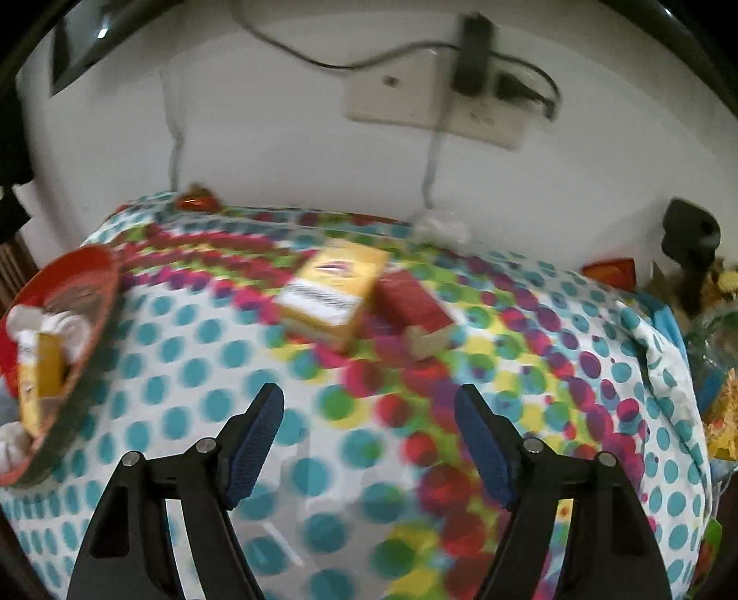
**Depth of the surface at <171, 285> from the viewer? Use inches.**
9.9 in

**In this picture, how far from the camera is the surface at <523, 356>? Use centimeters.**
20.8 cm

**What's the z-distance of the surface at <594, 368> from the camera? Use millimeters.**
195 mm

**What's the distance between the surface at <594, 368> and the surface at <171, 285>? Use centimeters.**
42.8 cm

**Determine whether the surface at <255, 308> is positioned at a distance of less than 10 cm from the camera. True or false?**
false

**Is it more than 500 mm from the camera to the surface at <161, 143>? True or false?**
false

